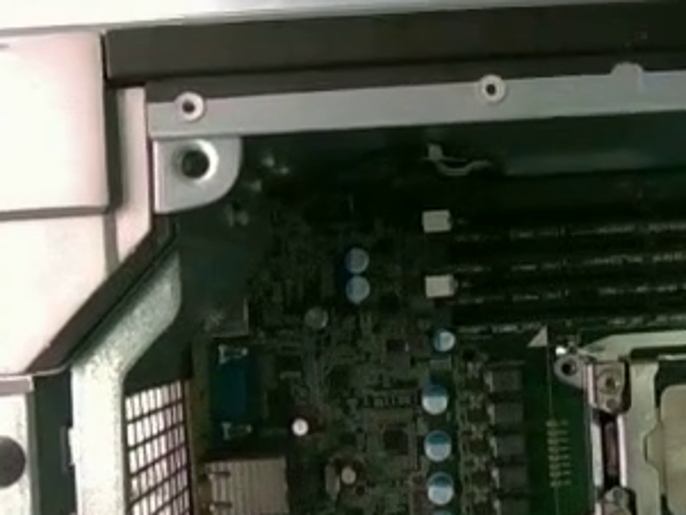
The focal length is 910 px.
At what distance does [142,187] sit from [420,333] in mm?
157

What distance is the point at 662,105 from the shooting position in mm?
146

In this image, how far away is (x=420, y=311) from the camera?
29.5cm

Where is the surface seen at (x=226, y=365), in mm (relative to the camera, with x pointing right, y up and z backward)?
(-36, -35, -295)

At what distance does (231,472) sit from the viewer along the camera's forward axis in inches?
10.59

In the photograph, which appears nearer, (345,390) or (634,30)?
(634,30)

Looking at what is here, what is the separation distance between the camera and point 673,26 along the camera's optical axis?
14.5 cm

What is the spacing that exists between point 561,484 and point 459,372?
0.163 ft

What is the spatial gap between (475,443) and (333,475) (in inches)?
1.84

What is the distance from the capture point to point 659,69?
14.6 centimetres

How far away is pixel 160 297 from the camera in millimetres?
166

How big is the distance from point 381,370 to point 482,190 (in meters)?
0.067

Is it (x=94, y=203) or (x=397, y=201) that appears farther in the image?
(x=397, y=201)

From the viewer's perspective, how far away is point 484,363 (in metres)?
0.293

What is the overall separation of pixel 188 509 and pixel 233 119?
0.143 meters

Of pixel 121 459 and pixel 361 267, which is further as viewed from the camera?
pixel 361 267

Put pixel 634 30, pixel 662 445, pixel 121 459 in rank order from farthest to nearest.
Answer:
pixel 662 445
pixel 121 459
pixel 634 30

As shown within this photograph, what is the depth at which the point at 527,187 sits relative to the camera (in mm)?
293

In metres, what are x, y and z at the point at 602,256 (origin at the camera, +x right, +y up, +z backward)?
(0.085, 0.000, -0.289)

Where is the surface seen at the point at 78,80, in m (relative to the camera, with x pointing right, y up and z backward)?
(-0.042, 0.029, -0.152)

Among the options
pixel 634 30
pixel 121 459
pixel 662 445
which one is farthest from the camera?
pixel 662 445

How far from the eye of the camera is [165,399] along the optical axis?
247 mm

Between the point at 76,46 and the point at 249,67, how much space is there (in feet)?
0.093
